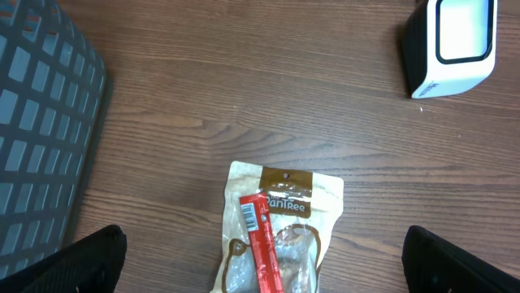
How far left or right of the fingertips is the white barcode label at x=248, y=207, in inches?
left by 0.6 inches
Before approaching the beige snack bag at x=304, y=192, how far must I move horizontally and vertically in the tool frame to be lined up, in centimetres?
right by 5.7 centimetres; down by 13.4 centimetres
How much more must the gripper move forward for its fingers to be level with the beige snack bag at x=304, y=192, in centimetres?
21.6 centimetres
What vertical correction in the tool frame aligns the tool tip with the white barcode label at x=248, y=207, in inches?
down by 5.5 inches
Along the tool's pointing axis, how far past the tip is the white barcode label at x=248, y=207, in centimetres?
19.0 centimetres
